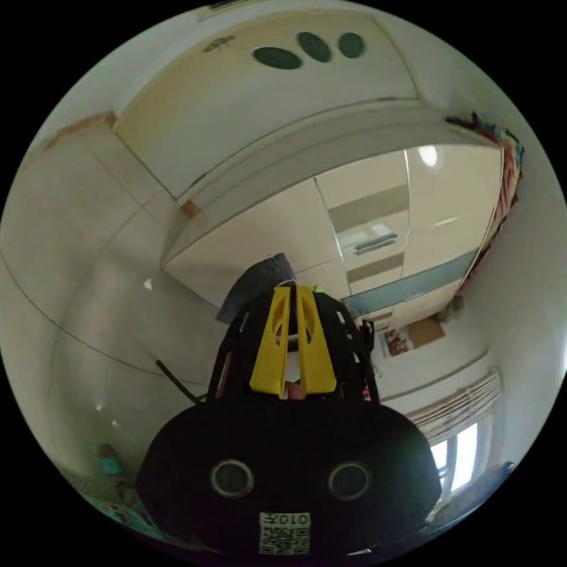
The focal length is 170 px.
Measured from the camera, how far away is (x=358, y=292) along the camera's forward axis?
1.322m

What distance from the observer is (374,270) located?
3.642 feet

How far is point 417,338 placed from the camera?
2270mm

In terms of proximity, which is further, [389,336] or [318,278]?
[389,336]

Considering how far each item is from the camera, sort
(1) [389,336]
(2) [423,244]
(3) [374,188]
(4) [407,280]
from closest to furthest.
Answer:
(3) [374,188]
(2) [423,244]
(4) [407,280]
(1) [389,336]

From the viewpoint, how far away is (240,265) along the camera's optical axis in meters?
0.986

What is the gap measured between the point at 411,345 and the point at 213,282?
10.170ft

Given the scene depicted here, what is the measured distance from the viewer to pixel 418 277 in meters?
1.220

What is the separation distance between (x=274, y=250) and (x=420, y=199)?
88.0cm

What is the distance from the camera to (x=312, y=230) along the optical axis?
810 mm

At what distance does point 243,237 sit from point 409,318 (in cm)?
246.3

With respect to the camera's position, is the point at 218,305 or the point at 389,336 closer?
the point at 218,305

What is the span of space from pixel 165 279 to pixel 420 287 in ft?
7.428

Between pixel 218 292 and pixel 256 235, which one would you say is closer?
pixel 256 235

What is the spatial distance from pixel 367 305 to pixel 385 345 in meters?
1.594

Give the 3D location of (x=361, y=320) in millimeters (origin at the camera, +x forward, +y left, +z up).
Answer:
(1745, -872, -347)

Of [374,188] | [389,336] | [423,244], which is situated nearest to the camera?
[374,188]

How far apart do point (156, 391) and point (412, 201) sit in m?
1.799

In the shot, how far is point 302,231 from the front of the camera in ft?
2.687

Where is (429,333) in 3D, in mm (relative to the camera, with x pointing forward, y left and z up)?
(2183, -2539, -774)

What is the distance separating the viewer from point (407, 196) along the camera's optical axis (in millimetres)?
636

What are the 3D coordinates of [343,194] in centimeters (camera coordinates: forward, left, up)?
(65.3, -26.6, 43.0)

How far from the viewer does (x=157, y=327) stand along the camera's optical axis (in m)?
0.877
